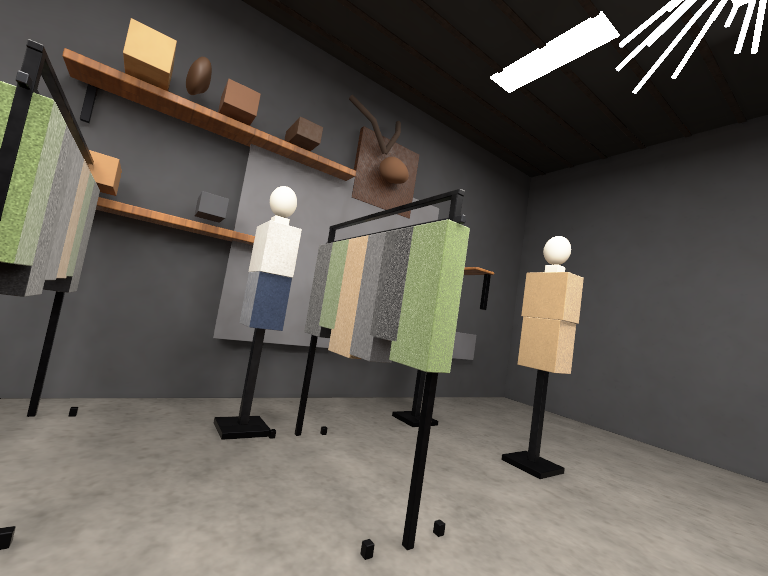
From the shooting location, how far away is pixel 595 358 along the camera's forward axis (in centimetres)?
498.9

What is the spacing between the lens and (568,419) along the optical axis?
506.3 centimetres

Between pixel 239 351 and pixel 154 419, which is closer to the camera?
pixel 154 419

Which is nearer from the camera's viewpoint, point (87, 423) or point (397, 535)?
point (397, 535)

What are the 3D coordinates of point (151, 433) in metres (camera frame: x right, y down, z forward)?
(-1.628, 1.019, 2.437)

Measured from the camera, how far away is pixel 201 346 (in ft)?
11.122

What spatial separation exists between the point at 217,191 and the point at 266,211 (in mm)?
488

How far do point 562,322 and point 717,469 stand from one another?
280.4cm

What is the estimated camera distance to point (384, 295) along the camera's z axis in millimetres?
2025

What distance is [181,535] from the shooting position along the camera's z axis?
1488 mm

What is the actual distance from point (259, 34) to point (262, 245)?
252.4cm

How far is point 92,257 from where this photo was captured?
291.6 cm

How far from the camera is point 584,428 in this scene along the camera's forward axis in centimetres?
465.1

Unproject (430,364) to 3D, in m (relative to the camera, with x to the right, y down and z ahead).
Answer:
(0.220, 0.362, 1.646)

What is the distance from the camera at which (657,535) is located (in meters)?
2.118

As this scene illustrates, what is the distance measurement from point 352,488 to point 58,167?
2.221 m

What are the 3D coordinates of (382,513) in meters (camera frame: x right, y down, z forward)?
(-0.008, 1.226, 1.892)

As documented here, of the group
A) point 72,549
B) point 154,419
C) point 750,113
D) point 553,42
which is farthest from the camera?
point 750,113

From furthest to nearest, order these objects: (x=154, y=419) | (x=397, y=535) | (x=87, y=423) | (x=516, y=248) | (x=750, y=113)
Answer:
(x=516, y=248) > (x=750, y=113) > (x=154, y=419) > (x=87, y=423) > (x=397, y=535)

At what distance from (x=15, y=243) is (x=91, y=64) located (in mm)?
2226

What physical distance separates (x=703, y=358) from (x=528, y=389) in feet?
7.578

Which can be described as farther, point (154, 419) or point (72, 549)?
point (154, 419)

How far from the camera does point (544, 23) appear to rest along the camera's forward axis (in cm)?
327.0
